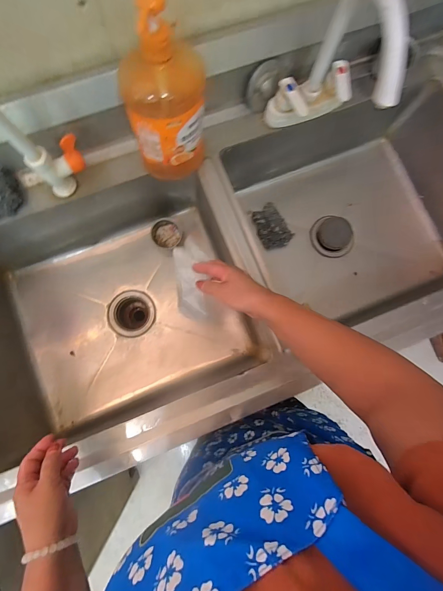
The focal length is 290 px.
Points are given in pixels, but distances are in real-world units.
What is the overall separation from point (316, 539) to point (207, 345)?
1.770 ft

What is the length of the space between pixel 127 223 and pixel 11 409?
1.534 ft

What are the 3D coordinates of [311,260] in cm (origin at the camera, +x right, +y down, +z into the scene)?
(22.6, -8.9, 72.1)

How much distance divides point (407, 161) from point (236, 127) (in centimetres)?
49.4

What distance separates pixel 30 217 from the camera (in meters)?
0.545

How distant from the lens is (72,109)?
46.0 centimetres

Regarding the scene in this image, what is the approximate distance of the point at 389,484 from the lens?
18.2 cm

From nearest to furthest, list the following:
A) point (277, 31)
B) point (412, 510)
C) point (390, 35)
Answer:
point (412, 510) < point (390, 35) < point (277, 31)

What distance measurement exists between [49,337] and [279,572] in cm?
68.2

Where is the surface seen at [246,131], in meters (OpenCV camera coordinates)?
(0.050, -0.326, 0.572)

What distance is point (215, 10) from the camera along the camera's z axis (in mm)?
480

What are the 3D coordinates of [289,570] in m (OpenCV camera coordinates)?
(0.039, 0.159, 0.167)

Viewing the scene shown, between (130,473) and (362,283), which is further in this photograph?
(130,473)

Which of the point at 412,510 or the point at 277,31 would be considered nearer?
the point at 412,510

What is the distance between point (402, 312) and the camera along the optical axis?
527 mm

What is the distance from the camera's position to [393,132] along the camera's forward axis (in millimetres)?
756

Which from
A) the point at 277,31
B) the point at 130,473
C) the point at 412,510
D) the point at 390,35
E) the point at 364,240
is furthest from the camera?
the point at 130,473

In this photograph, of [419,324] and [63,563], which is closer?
[63,563]

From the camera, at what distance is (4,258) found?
69.0 centimetres

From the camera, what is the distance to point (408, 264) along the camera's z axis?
0.782 metres

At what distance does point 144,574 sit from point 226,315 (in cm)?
52.6

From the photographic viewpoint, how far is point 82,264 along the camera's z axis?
2.315 feet

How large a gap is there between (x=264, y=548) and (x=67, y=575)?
0.293m
